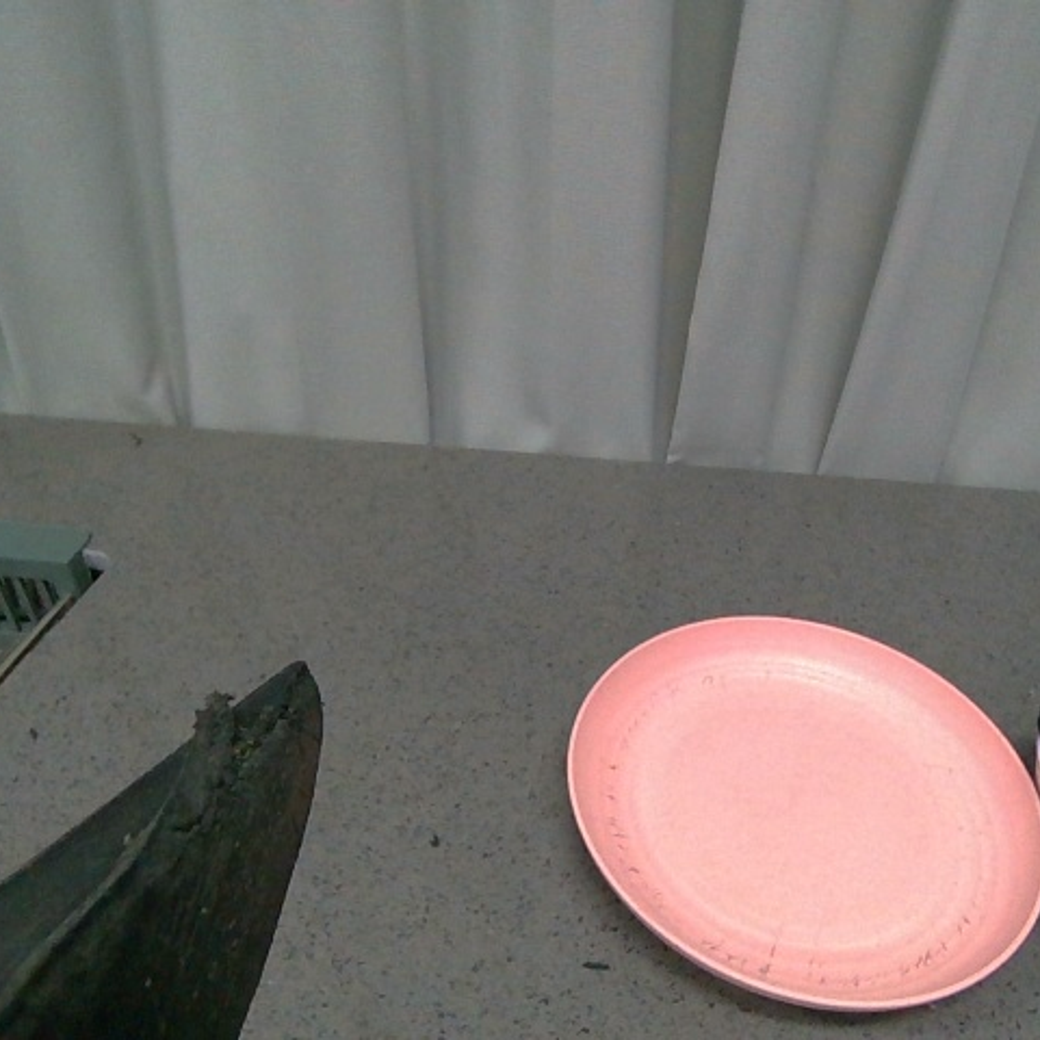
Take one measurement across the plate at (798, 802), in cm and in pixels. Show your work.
Physical span: about 21.9 cm
Opposite edges: (580, 716), (1036, 911)
Span in pixels = sqrt((1036 - 580)^2 + (911 - 716)^2) = 496 px
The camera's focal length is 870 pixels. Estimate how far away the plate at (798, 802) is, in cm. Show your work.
Depth = focal length * physical span / span in pixels = 870 * 21.9 / 496 = 38.4 cm
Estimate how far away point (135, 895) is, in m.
0.07
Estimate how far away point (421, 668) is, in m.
0.50
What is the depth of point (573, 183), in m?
0.60
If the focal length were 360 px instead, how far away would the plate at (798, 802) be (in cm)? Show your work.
Depth = focal length * physical span / span in pixels = 360 * 21.9 / 496 = 15.9 cm
